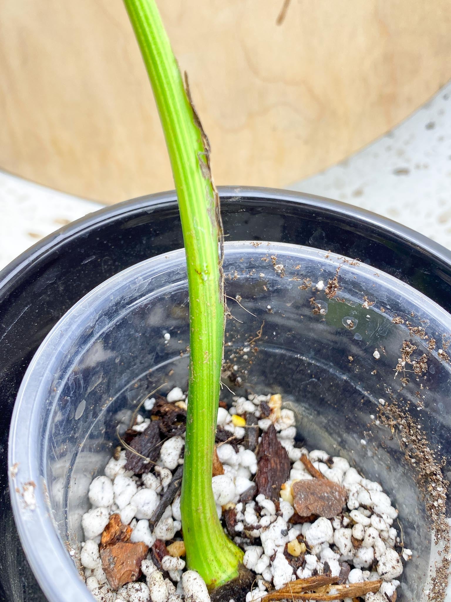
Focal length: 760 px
For the spot at pixel [173, 125] versus the dark brown bark piece at [271, 465], closer to the camera is the spot at pixel [173, 125].
The camera's distance to the spot at pixel [351, 391] comes out to 17.8 centimeters.
A string stretched from the dark brown bark piece at [271, 465] to the spot at pixel [173, 125] would measure 8.9 centimeters.
From the lens, the spot at pixel [335, 123] is about 23.7 centimeters away.
The depth at the spot at pixel [36, 108] is 22.8 centimeters.
